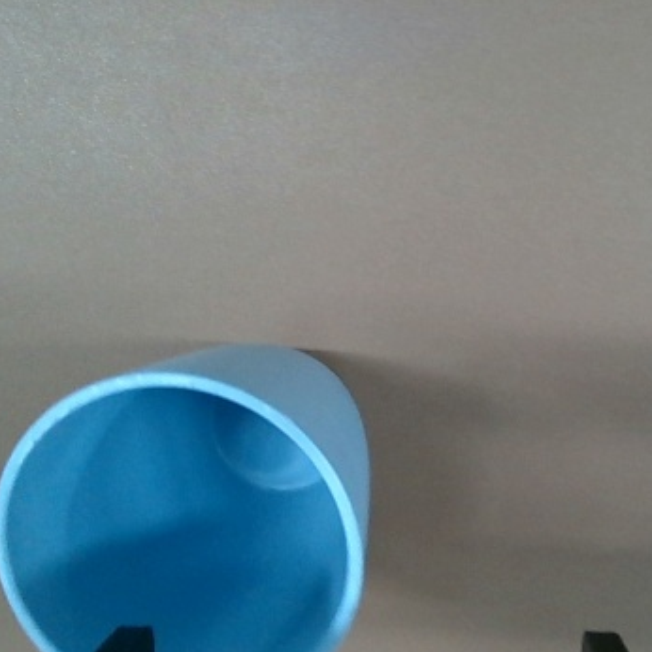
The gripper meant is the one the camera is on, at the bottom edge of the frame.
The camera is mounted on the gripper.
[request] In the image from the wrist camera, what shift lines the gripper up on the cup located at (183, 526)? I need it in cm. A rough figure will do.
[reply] left: 6 cm, up: 1 cm
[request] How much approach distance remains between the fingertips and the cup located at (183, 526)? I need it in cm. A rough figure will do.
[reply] 6 cm
